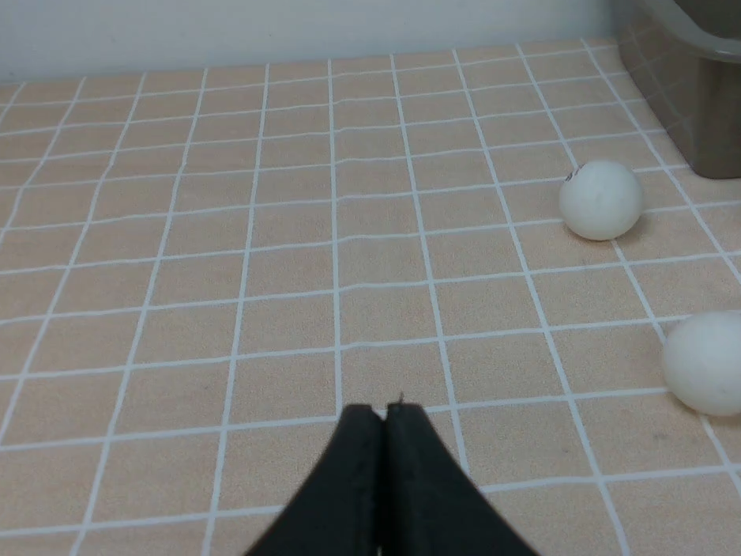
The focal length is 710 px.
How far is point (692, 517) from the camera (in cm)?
25.2
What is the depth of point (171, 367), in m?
0.325
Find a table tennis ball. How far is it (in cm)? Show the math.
Location: (718, 347)
Edges: (720, 312), (720, 415)
Apparent size = 415 - 312 = 103 px
True size ~ 3.9 cm
Depth = focal length * true size / apparent size = 710 * 3.9 / 103 = 26.9 cm
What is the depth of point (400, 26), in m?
0.550
